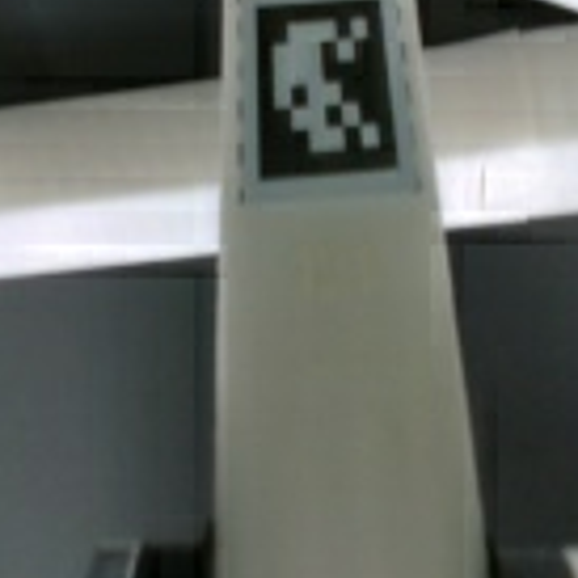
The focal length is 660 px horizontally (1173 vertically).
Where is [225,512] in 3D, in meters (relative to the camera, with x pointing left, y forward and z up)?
(0.007, 0.080, -0.015)

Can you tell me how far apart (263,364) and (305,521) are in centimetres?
1.2

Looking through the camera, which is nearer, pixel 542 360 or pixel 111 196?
pixel 111 196

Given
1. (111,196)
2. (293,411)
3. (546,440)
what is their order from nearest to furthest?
(293,411)
(111,196)
(546,440)

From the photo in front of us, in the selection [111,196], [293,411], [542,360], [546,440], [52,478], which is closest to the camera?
[293,411]

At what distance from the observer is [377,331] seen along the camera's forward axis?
8.5cm

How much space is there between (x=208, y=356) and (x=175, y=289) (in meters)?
0.032

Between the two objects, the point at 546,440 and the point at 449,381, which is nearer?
the point at 449,381

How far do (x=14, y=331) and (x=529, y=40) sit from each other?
0.241 m

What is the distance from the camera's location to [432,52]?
23.2 cm

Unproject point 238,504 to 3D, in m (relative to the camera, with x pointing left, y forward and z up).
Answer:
(0.006, 0.080, -0.014)

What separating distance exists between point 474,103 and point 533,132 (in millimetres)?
20

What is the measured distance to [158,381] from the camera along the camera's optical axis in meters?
0.338

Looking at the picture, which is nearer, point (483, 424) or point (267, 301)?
point (267, 301)

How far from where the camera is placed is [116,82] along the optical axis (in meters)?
0.247

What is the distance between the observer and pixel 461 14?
0.225 meters

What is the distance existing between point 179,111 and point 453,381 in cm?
17.2

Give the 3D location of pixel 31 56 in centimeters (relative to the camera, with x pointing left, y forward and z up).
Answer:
(9.3, 24.3, 4.8)

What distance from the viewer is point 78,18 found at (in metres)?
0.234

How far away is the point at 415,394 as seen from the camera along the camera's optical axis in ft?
0.272

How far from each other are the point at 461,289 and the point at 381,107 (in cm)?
21.1

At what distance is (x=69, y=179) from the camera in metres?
0.237

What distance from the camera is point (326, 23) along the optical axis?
3.87 inches
